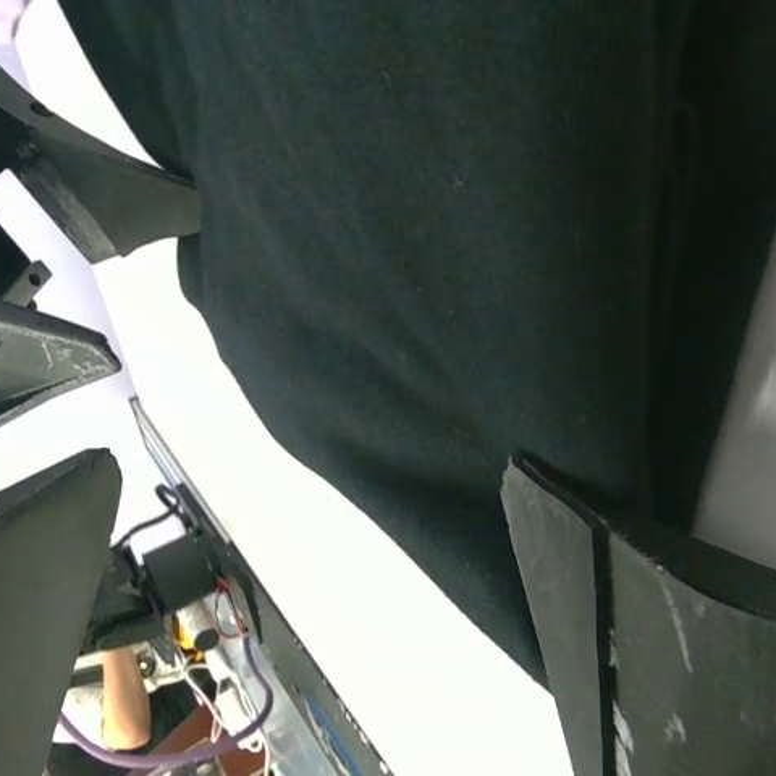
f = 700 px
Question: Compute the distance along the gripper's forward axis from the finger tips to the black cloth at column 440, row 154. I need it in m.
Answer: 0.030

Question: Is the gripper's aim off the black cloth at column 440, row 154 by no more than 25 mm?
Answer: nope

